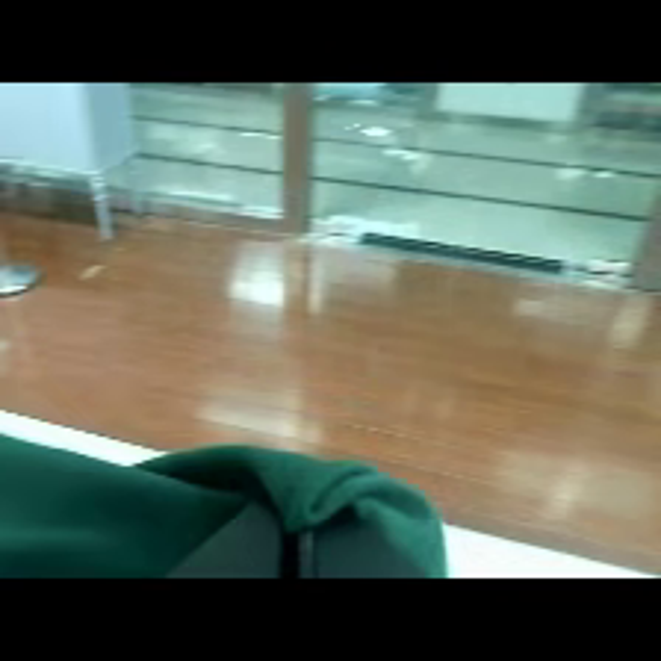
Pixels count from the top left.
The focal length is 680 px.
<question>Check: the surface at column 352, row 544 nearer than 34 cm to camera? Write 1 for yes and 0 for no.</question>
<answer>1</answer>
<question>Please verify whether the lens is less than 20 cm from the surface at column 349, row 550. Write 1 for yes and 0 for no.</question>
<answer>1</answer>
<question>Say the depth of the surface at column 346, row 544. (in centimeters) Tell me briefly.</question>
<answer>15.1 cm, roughly.</answer>
